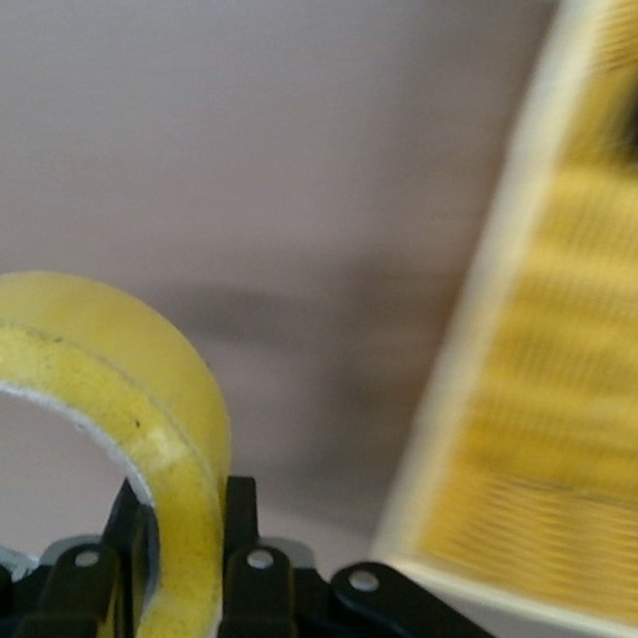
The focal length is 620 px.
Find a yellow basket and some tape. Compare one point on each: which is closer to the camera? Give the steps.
Yellow basket: at (579, 382), depth: about 31.9 cm
Tape: at (24, 382), depth: about 12.5 cm
Depths: 12.5 < 31.9
Closer to the camera: tape
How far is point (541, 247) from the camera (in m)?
0.30
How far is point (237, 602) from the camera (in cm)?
10.4
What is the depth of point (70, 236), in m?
0.32
